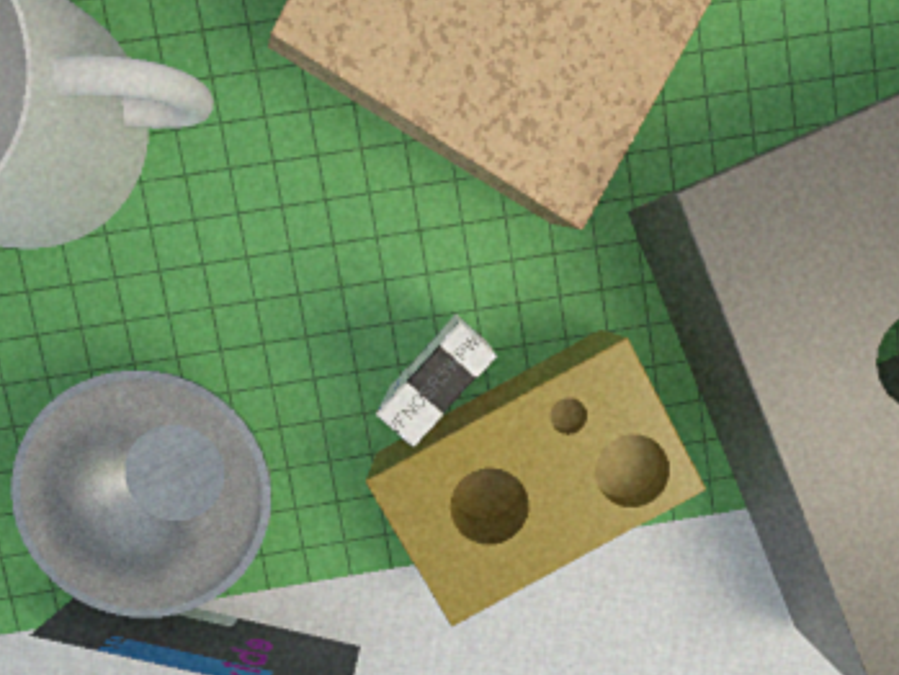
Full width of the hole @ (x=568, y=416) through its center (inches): 0.5 inches
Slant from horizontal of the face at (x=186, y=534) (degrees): 41 degrees
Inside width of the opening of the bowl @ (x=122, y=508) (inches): 3.0 inches
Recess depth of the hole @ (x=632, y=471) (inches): 0.6 inches
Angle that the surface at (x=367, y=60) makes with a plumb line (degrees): 75 degrees
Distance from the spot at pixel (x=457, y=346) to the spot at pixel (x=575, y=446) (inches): 2.1 inches
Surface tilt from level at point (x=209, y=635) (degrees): 90 degrees
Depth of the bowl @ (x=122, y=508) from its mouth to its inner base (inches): 1.3 inches
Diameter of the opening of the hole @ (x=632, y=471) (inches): 1.0 inches
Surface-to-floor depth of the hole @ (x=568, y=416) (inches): 0.4 inches
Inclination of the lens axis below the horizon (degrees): 86 degrees
